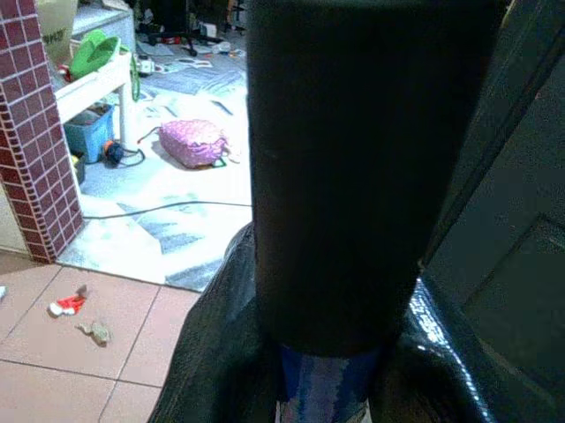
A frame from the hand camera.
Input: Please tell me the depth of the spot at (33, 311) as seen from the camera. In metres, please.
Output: Approx. 0.899m.
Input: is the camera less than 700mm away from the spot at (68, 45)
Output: Nope.
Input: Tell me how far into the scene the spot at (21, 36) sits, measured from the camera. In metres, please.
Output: Approx. 0.734m.
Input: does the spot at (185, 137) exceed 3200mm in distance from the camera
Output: Nope.
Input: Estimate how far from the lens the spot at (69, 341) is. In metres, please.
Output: Approx. 0.863m.
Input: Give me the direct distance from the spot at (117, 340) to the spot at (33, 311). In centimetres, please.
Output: Approx. 22.7cm.
